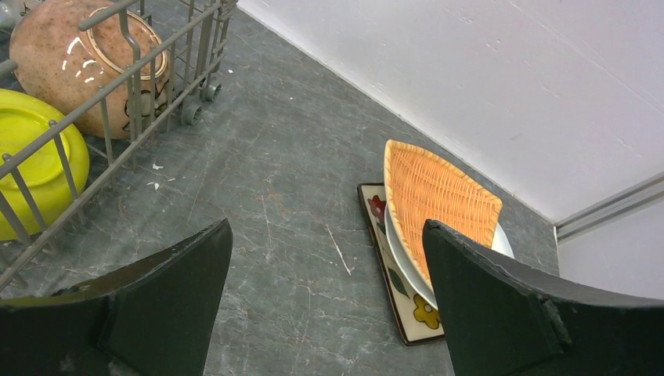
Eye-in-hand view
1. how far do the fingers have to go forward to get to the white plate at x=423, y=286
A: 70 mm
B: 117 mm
A
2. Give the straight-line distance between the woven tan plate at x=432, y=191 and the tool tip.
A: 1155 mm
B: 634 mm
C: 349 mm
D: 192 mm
C
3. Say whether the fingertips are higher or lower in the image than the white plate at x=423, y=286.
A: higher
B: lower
A
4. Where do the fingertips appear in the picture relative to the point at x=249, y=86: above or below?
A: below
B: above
A
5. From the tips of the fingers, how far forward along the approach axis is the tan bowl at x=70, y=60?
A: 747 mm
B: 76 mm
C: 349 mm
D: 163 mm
D
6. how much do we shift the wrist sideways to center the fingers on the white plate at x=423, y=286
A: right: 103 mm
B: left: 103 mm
A
